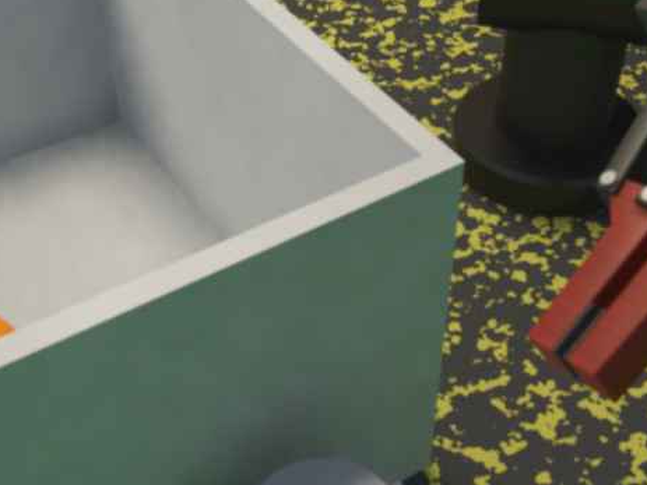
How far is the spot at pixel (66, 379) from where the picture was taken? In centimetres, please. Leave out the unit.
34.4
How far is the spot at pixel (319, 204) from where the picture was taken? In centimetres, please. Leave out the unit.
37.9
How far is the spot at pixel (64, 365) from where the picture was taken? In centimetres, please. Leave out the unit.
34.0
